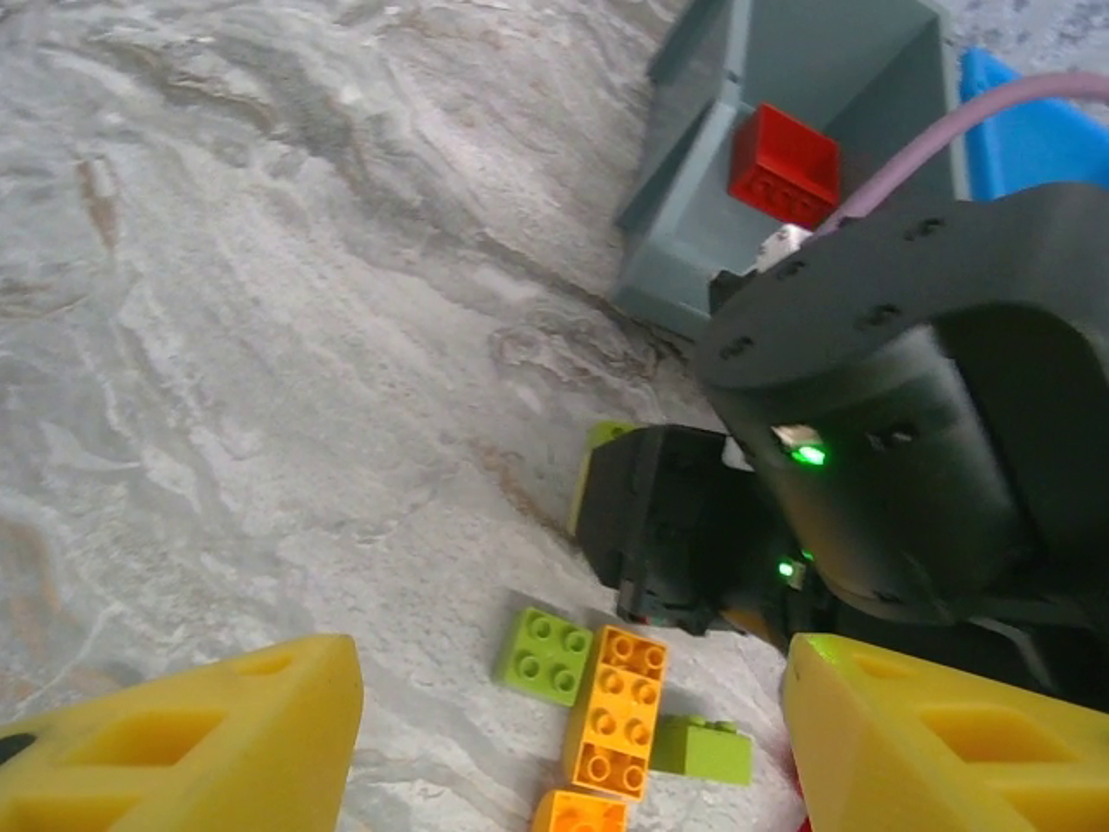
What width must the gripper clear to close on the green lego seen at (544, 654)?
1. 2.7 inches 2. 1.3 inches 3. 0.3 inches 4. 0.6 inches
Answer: 2
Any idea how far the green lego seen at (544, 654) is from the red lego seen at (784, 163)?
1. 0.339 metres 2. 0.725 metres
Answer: 1
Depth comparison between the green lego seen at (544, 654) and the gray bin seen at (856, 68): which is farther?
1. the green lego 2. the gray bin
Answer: 2
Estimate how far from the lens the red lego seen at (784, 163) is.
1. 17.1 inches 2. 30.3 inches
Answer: 1
